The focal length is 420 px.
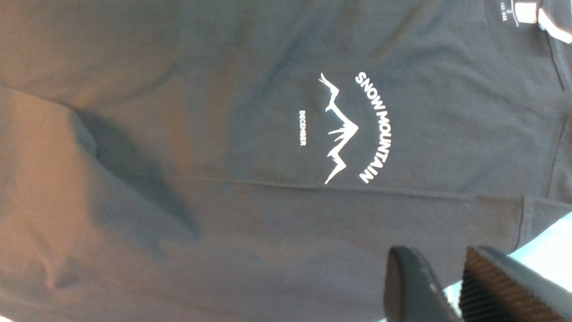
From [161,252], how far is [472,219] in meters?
0.229

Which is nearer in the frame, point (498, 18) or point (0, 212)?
point (0, 212)

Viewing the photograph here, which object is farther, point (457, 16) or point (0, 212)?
point (457, 16)

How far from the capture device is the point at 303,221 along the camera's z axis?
0.301 metres

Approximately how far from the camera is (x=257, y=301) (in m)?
0.283

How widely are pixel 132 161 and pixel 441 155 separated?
0.763 feet

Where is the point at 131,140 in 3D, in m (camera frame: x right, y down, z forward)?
(-0.111, -0.015, 0.303)

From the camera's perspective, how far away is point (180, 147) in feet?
1.001

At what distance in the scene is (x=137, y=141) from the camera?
0.304 m

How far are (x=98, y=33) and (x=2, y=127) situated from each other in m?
0.095

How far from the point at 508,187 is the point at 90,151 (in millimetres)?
315

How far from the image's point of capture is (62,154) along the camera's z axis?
296 millimetres

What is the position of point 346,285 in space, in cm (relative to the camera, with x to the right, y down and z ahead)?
(4.3, 8.8, 29.2)

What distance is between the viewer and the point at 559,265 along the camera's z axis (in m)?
0.315

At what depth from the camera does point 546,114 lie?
0.345 m

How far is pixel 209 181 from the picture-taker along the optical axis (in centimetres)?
30.1

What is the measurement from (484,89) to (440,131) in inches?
2.22

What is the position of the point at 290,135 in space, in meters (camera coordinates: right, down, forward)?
(0.003, -0.019, 0.317)

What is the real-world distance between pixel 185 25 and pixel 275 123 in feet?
0.345

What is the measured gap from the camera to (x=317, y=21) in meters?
0.345
